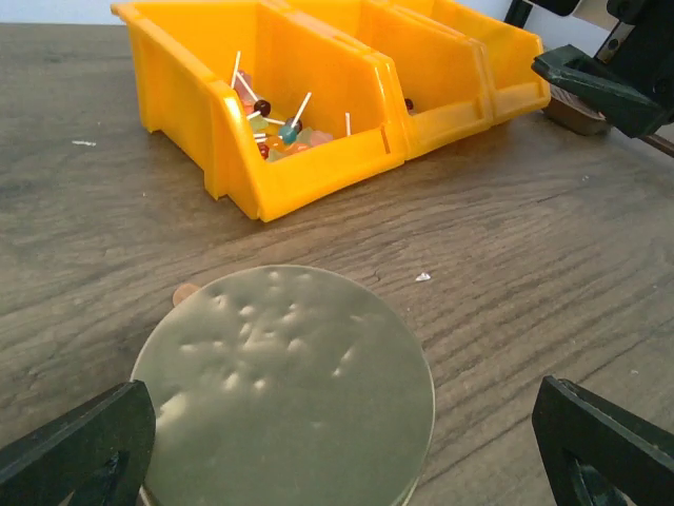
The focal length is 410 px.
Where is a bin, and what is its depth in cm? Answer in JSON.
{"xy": [286, 55], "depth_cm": 32.0}
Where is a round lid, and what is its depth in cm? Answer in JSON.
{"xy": [289, 382], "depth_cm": 11.0}
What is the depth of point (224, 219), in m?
0.254
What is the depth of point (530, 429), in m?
0.190
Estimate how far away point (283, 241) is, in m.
0.249
